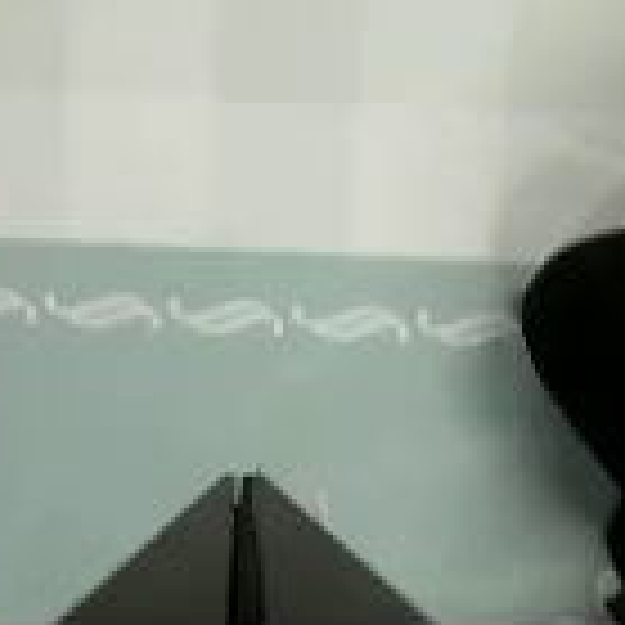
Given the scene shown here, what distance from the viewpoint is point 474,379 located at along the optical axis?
12.08 inches

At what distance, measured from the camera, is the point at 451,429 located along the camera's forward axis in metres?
0.310

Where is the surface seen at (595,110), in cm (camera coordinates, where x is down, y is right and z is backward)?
(-5.6, 7.8, -29.2)

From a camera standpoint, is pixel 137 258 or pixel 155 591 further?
pixel 137 258

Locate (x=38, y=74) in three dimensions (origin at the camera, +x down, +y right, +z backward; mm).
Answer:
(-67, -77, -285)

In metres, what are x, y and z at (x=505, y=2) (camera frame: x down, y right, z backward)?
(-0.085, 0.052, -0.286)

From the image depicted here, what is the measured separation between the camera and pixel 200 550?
155 mm

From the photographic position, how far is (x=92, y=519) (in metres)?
0.313

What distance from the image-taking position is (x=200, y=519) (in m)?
0.169

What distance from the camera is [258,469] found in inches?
12.23

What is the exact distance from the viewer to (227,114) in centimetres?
28.9

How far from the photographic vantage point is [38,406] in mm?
305

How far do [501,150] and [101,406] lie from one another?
138mm

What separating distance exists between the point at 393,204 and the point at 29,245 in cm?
10.6

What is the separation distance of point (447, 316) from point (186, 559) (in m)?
0.166

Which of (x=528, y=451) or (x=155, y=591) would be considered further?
(x=528, y=451)

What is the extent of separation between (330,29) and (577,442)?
0.140 m

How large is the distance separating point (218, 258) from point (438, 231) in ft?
0.208

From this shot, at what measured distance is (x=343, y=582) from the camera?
0.475ft

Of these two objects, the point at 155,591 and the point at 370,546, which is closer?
the point at 155,591

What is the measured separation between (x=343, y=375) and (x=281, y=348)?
0.020 m
